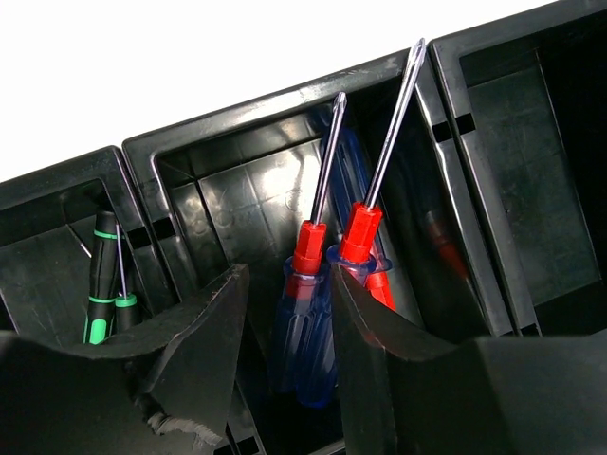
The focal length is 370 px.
Behind the surface at (x=514, y=372), at a greater camera distance, sits the surface at (x=353, y=158), by 17 centimetres.
The surface at (x=267, y=403) has a depth from the camera of 18 centimetres.
The distance from the camera to the surface at (x=499, y=180) is 23 centimetres.
The distance from the camera to the surface at (x=339, y=50) is 22 centimetres.
The surface at (x=339, y=50) and the surface at (x=499, y=180) are 12 centimetres apart.
From the viewpoint of this photo, the surface at (x=150, y=19) is 20 centimetres away.
The Euclidean distance from the surface at (x=267, y=403) to the surface at (x=514, y=372) measures 17 centimetres.
The distance between the lens and the surface at (x=306, y=191) is 22 centimetres.
